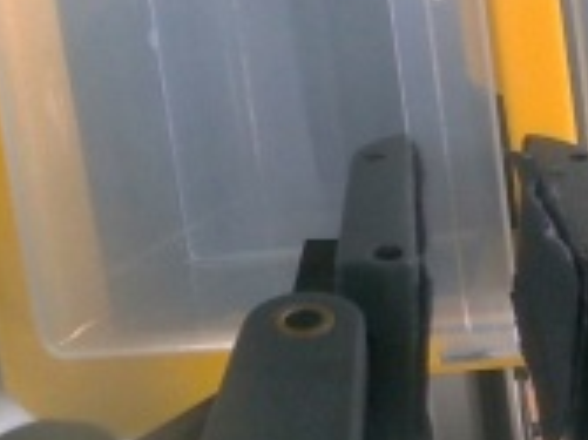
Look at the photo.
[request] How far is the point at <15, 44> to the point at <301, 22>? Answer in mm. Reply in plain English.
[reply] Taking depth into account, the point at <15, 44> and the point at <301, 22> are 45 millimetres apart.
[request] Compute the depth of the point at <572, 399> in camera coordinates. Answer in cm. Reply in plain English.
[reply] From the viewpoint of this photo, the point at <572, 399> is 7.6 centimetres away.
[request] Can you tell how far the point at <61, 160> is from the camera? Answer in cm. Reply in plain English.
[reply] The range from the camera to the point at <61, 160> is 13.6 centimetres.
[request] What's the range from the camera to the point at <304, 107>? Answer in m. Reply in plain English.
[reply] The point at <304, 107> is at a depth of 0.123 metres.
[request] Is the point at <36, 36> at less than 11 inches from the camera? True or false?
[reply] true
